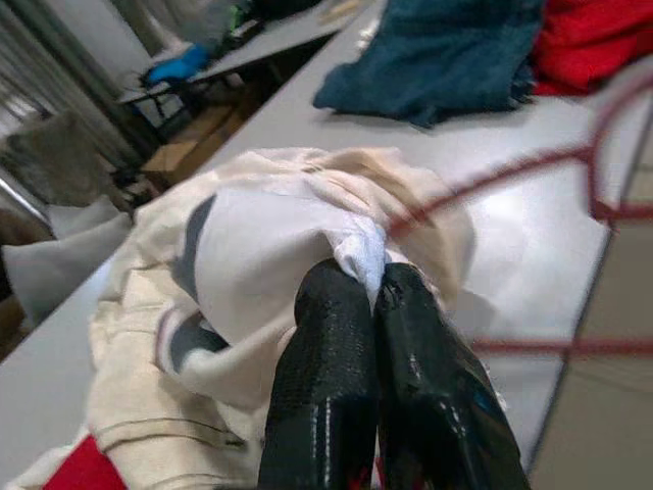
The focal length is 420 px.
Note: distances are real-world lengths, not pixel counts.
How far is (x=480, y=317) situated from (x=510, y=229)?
91 millimetres

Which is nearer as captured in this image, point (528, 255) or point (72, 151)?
point (528, 255)

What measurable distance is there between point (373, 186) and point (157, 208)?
0.330m

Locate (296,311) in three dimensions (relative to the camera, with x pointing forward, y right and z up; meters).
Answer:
(0.081, -0.006, -0.013)

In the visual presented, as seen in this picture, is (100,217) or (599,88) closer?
(599,88)

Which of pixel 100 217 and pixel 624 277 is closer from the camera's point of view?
pixel 624 277

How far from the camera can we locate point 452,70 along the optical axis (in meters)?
0.503

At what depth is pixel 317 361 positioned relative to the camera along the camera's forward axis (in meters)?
0.061

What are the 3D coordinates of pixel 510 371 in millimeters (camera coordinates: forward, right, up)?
(267, 118, -80)

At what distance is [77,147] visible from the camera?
47.58 inches

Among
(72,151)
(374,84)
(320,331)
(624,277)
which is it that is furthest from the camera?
(72,151)

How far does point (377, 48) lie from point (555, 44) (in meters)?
0.224

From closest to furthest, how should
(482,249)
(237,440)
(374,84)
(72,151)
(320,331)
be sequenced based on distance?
(320,331) → (237,440) → (482,249) → (374,84) → (72,151)

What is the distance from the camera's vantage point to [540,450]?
23.6 centimetres

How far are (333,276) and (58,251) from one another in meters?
1.287

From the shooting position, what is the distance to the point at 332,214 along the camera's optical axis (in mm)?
100

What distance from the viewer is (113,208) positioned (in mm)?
1239

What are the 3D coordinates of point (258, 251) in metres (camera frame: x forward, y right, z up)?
(0.112, -0.019, -0.001)

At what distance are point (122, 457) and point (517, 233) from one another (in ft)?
1.045

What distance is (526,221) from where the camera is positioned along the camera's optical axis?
345 millimetres

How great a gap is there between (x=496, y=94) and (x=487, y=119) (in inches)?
1.18

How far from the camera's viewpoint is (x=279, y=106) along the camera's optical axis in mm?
832

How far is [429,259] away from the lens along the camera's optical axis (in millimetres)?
319
